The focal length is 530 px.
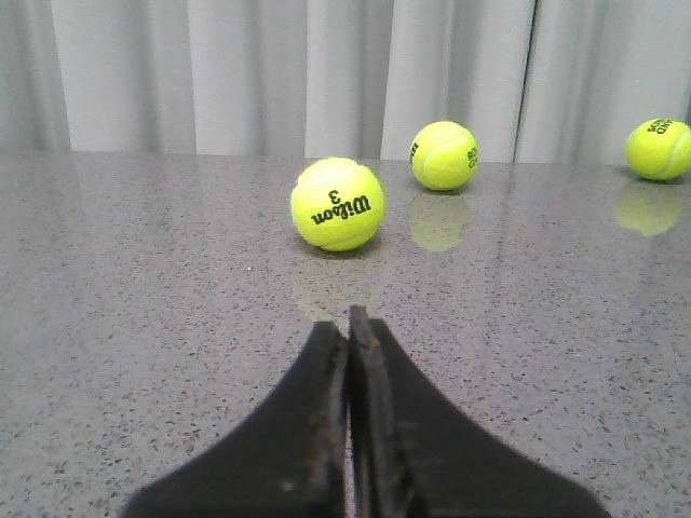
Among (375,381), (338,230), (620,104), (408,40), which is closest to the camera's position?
(375,381)

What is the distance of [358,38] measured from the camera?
621 mm

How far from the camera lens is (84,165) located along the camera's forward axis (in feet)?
2.131

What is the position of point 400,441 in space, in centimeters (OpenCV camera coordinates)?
(0.7, 2.7, 7.1)

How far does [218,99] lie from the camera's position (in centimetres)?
65.5

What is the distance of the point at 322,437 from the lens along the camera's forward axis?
0.072 meters

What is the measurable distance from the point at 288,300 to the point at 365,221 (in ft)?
0.272

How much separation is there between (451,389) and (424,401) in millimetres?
183

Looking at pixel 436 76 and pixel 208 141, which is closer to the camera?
pixel 436 76

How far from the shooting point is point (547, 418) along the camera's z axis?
0.237m

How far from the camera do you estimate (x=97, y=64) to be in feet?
2.107

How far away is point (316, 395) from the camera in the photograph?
8.6cm

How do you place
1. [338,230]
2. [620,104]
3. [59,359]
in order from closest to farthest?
[59,359] < [338,230] < [620,104]

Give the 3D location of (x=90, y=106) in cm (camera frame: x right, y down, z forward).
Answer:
(-31.8, -16.0, 66.2)

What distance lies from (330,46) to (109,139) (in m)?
0.307

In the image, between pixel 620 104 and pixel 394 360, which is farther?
pixel 620 104

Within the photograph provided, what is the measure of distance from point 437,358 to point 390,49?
0.446 m

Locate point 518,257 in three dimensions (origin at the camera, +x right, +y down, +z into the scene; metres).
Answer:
(0.129, 0.017, 0.397)

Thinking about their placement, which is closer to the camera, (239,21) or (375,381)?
(375,381)

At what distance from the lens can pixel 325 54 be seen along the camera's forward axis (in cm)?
62.4

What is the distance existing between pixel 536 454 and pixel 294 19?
0.544 m

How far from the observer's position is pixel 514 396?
250 millimetres

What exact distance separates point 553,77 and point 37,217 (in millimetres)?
563
